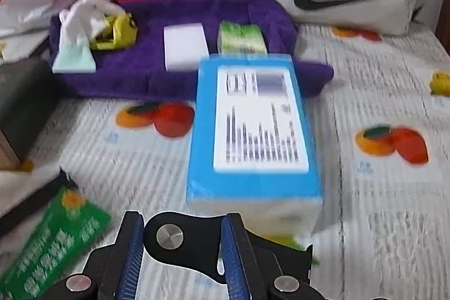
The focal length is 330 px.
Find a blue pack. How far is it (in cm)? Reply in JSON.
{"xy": [253, 129], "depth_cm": 23.1}
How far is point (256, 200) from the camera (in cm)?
19.6
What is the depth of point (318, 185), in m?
0.195
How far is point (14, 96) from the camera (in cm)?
29.8
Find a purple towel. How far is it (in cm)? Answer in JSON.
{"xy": [149, 82], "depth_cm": 34.2}
